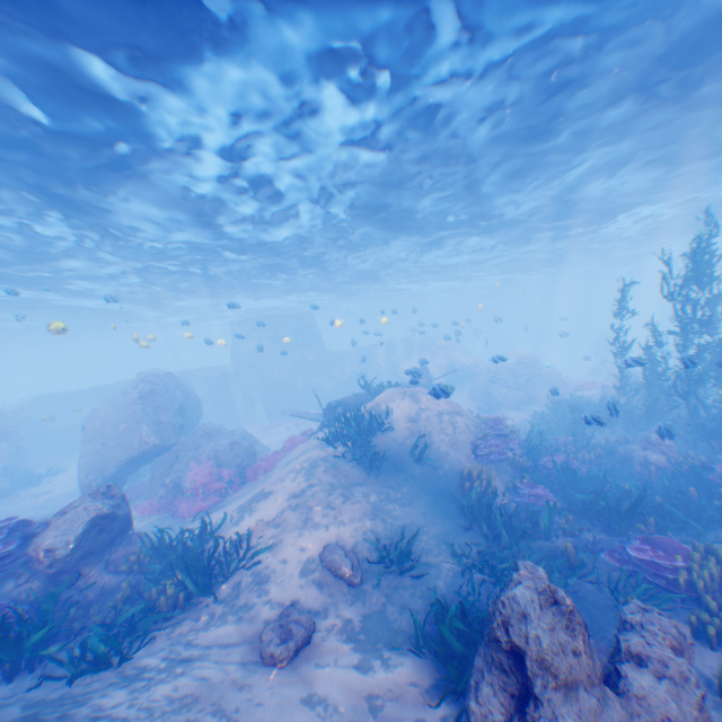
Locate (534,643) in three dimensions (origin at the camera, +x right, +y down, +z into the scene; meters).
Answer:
(2.07, 3.37, 4.31)

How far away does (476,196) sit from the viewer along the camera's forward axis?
18.5m

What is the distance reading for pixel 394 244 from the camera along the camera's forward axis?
82.1ft

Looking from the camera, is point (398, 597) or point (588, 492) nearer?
point (398, 597)

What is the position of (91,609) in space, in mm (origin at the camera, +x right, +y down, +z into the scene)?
(-5814, 5375, 7801)

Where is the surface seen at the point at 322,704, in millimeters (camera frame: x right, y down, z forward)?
(-567, 5007, 5262)

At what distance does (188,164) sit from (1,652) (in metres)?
13.3

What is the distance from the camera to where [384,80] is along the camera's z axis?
9.77 metres

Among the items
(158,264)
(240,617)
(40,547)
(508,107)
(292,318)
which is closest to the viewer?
(240,617)

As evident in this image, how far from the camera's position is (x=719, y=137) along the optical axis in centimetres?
1526

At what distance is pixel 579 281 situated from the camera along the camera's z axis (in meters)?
57.5

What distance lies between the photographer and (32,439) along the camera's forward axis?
2970 centimetres

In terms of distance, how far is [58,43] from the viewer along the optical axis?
7613mm

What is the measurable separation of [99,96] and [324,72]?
18.8 ft

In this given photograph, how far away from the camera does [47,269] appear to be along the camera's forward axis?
2148 cm

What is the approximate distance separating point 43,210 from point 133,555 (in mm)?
14118

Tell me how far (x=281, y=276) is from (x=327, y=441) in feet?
68.9

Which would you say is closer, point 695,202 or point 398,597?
point 398,597

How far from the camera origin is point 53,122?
983 cm

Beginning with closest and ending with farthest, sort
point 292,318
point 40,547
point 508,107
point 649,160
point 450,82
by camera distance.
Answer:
point 40,547 < point 450,82 < point 508,107 < point 649,160 < point 292,318

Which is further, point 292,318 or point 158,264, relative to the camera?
point 292,318

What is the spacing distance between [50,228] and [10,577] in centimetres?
1508

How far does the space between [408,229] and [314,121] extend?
39.6 feet
